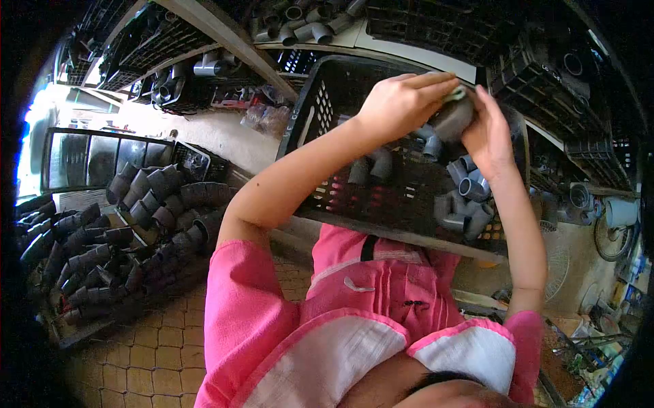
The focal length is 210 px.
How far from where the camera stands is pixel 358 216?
0.470 m

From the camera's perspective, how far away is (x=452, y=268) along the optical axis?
17.91 inches

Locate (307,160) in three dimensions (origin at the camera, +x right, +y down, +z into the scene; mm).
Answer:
(-39, -62, 258)

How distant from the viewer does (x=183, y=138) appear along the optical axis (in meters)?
1.343

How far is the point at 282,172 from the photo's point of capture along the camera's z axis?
0.255 m

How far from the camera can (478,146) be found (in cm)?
24.5

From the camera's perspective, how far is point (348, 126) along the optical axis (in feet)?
0.847

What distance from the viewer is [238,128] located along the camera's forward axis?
120.1cm

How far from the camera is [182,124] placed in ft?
4.293

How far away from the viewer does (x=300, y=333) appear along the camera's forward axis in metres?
0.152
